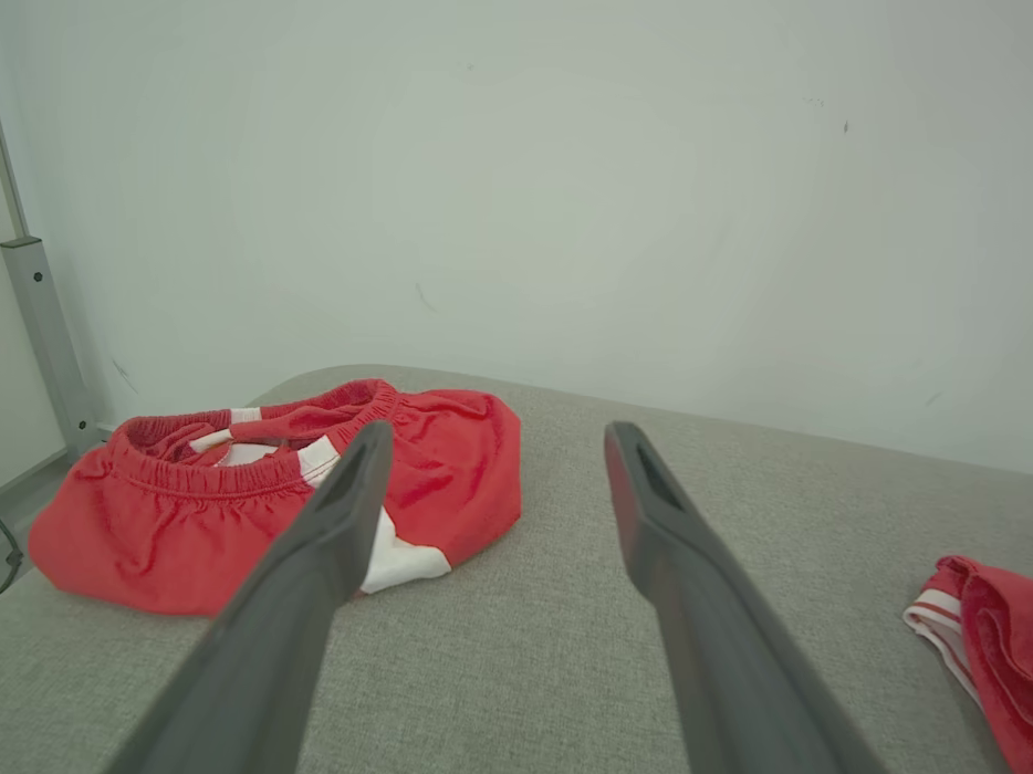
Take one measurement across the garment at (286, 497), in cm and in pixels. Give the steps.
Real size ≈ 22.2 cm
Opposite edges: (32, 533), (519, 465)
Apparent size = √((519 − 32)² + (533 − 465)²) = 492 px
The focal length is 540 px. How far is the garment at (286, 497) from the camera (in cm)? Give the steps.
Distance from the camera = focal length × real size ÷ apparent size = 540 × 22.2 ÷ 492 = 24.4 cm
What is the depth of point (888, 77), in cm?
42.8
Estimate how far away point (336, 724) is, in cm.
18.5
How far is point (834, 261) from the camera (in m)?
0.492
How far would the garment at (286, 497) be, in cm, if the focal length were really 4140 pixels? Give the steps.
Distance from the camera = focal length × real size ÷ apparent size = 4140 × 22.2 ÷ 492 = 186.8 cm
